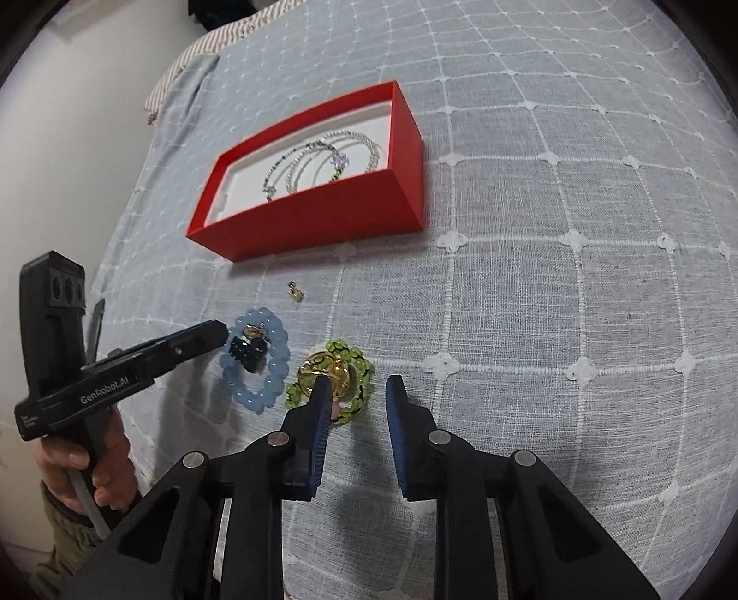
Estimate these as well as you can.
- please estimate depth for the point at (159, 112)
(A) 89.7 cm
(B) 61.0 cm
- B
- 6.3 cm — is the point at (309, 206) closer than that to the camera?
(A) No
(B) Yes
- A
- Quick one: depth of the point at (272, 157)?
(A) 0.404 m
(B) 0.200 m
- B
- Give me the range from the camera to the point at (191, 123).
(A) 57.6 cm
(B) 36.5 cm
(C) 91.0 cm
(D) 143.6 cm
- A
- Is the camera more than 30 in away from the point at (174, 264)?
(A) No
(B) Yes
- A
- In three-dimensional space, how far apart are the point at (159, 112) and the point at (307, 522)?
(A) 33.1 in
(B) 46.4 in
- B
